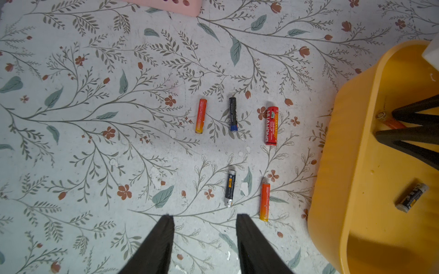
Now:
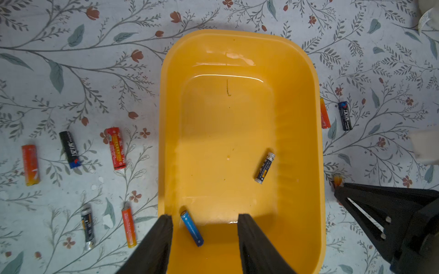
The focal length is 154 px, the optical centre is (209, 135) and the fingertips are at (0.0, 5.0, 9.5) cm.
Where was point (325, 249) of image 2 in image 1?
out of view
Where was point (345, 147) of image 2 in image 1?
out of view
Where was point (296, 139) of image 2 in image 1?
out of view
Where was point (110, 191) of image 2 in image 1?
[253, 162]
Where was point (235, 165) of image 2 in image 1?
[377, 182]
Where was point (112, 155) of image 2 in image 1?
[268, 131]
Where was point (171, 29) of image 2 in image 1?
[340, 36]
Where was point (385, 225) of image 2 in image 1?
out of view
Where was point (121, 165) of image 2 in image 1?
[275, 142]
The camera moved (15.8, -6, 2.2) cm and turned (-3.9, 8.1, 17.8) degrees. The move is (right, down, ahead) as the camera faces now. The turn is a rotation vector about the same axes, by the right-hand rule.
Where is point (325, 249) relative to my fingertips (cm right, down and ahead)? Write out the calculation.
Same point in image 1: out of view, so can't triangulate
Estimated depth ≈ 14.9 cm
Right of the camera ≈ 11.3 cm
Down from the camera ≈ 10.4 cm
From the fingertips = (right, down, depth) − fingertips = (11.3, 10.4, 14.9) − (0.0, 5.0, 9.5) = (11.3, 5.4, 5.4) cm
Between the fingers? no
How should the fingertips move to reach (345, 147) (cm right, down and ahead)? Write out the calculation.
Same point in image 1: out of view, so can't triangulate
Estimated depth ≈ 23.2 cm
Right of the camera ≈ 20.6 cm
Down from the camera ≈ 1.7 cm
From the fingertips = (right, down, depth) − fingertips = (20.6, 1.7, 23.2) − (0.0, 5.0, 9.5) = (20.6, -3.3, 13.7) cm
Between the fingers? no
